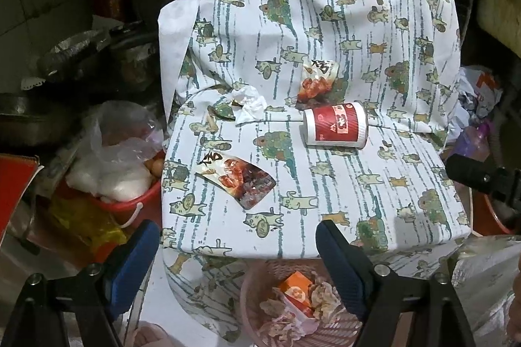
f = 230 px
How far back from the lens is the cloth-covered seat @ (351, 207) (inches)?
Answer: 12.0 inches.
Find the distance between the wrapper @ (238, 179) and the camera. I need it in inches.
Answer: Depth: 13.1 inches.
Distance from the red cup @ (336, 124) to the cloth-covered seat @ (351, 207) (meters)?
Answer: Somewhere around 0.131 meters.
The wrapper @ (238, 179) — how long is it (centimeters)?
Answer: around 11.2 centimeters
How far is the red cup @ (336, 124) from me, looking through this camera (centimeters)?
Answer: About 34.2 centimeters from the camera.
